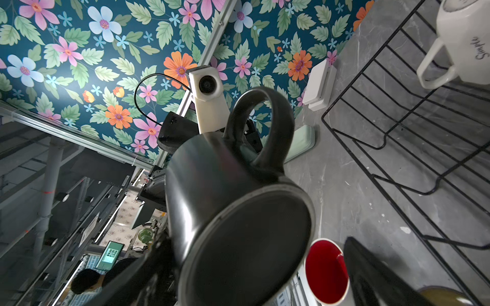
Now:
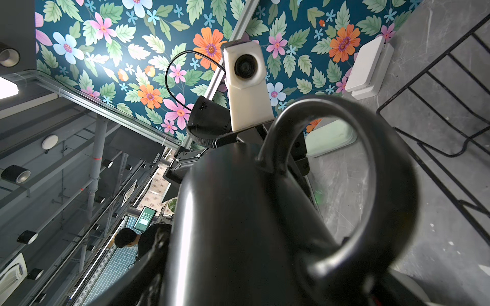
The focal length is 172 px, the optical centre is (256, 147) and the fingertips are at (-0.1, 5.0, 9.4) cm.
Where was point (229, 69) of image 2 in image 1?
[195, 87]
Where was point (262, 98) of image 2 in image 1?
[222, 107]
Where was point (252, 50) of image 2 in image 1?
[211, 72]
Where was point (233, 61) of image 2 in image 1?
[197, 81]
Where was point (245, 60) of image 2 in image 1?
[206, 80]
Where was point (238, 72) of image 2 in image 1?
[202, 89]
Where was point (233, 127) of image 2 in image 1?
[200, 132]
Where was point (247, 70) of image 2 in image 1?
[209, 87]
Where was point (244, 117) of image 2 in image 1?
[209, 123]
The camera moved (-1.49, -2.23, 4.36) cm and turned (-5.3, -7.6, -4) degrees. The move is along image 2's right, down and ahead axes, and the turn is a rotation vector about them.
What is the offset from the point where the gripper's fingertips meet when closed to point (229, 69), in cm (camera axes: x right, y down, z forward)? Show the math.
Same point in image 1: (195, 87)
Lens distortion: small
Without the rotation = (195, 87) rotated by (5.3, 7.6, 4) degrees = (223, 68)
Parallax in x = 223 - 229 = -6 px, too small to triangulate
Depth by eye ≈ 15.1 cm
Right of the camera ≈ -2.4 cm
Down from the camera ≈ -6.5 cm
Offset = (right, down, depth) - fingertips = (-2.4, -6.5, 15.1) - (-0.1, 5.0, 9.4) = (-2.3, -11.5, 5.7) cm
Between the fingers? no
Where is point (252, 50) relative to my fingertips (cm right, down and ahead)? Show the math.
Same point in image 1: (211, 72)
Lens distortion: small
Without the rotation = (211, 72) rotated by (5.3, 7.6, 4) degrees = (239, 52)
Parallax in x = 239 - 252 = -13 px
Pixels from centre = 239 - 256 = -17 px
Depth = (focal length * move right - pixels from centre * move ahead) / parallax = (172 * (-1.49) - (-17) * 4.36) / (-13) = (-256.28 - (-74.12)) / (-13) = -182.16 / (-13) = 14.0 cm
Right of the camera ≈ -0.3 cm
Down from the camera ≈ -7.5 cm
Offset = (right, down, depth) - fingertips = (-0.3, -7.5, 14.0) - (-0.1, 5.0, 9.4) = (-0.2, -12.5, 4.6) cm
Between the fingers? no
